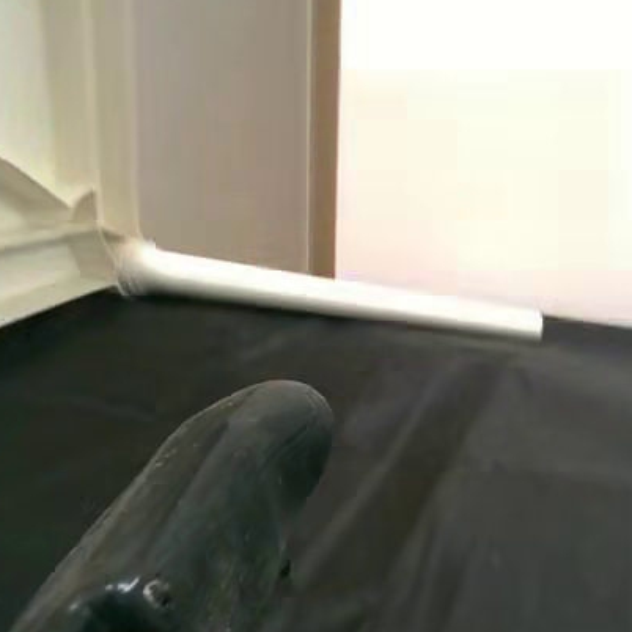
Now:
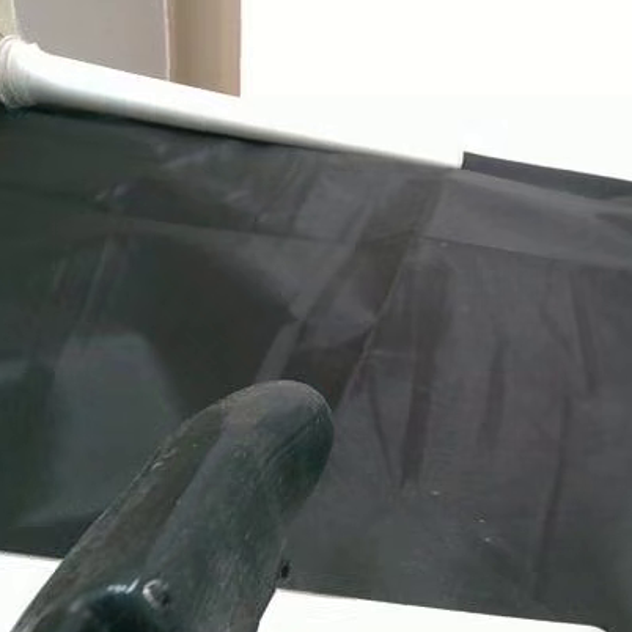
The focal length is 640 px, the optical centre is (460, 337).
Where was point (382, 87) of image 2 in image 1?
[466, 255]
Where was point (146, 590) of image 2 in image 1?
on the gripper
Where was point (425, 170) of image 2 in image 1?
[500, 345]
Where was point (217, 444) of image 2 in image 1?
on the gripper
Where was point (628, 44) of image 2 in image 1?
out of view
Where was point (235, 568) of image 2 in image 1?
on the gripper
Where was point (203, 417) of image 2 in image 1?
on the gripper
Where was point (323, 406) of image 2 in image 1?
on the gripper
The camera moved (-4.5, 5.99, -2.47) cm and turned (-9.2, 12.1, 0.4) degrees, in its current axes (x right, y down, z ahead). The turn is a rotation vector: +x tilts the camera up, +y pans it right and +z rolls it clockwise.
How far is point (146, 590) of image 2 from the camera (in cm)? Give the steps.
In image 1: it moves with the camera, so can't triangulate
Depth by eye ~ 5.6 cm
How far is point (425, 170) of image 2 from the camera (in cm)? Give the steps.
In image 1: (500, 345)
Lens distortion: small
Corrected for the turn = (500, 345) rotated by (9.2, -12.1, -0.4) degrees = (363, 241)
Parallax in y = 241 - 170 = 71 px
Pixels from centre = 241 - 337 = -96 px
Depth = (focal length * move down - pixels from centre * move ahead) / parallax = (640 * 5.99 - (-96) * (-2.47)) / 71 = (3833.6 - 237.12) / 71 = 3596.48 / 71 = 50.7 cm
